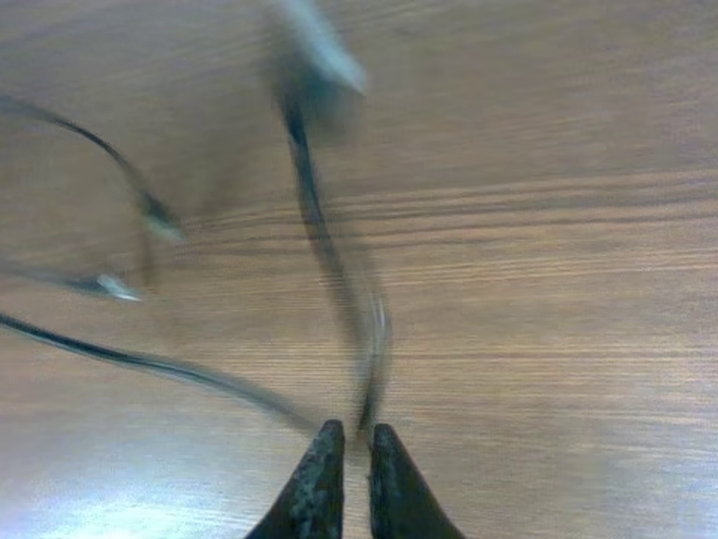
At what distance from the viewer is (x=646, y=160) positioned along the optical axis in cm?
27.0

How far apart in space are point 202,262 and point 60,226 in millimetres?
159

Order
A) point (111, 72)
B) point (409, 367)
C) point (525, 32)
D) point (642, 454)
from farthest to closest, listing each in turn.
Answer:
point (111, 72)
point (525, 32)
point (409, 367)
point (642, 454)

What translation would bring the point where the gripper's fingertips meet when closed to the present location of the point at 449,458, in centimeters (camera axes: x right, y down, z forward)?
(5.0, 7.0, 17.3)

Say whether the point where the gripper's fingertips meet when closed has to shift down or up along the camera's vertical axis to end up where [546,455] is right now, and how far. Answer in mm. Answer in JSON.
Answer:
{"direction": "down", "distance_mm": 63}

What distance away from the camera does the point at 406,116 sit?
0.330 meters

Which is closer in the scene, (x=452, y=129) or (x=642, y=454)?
(x=642, y=454)

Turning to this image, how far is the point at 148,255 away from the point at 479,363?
261mm

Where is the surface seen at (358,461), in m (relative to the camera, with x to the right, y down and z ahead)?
(0.000, 0.113, 0.285)

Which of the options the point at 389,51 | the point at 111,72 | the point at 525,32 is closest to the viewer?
the point at 525,32

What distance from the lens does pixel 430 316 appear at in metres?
0.292

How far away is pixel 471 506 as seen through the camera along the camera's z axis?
0.849 feet

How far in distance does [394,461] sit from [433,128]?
27.9 cm

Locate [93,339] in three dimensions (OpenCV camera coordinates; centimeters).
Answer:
(-20.6, 5.4, 37.6)

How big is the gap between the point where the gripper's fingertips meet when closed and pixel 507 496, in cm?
19.7

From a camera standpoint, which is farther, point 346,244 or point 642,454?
point 346,244

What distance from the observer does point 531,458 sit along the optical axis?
0.255m

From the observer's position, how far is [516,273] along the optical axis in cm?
28.0

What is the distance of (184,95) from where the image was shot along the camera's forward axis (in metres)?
0.407

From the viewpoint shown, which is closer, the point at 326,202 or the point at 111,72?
the point at 326,202

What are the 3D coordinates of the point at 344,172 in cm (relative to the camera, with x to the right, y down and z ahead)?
(-1.0, -6.7, 33.6)

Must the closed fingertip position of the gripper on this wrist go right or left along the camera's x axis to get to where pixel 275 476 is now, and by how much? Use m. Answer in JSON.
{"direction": "left", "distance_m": 0.052}

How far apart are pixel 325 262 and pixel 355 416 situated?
0.329ft

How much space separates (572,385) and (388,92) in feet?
0.735

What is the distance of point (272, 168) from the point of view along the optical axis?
1.173 feet

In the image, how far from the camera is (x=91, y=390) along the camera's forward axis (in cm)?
36.4

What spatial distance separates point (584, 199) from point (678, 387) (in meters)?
0.110
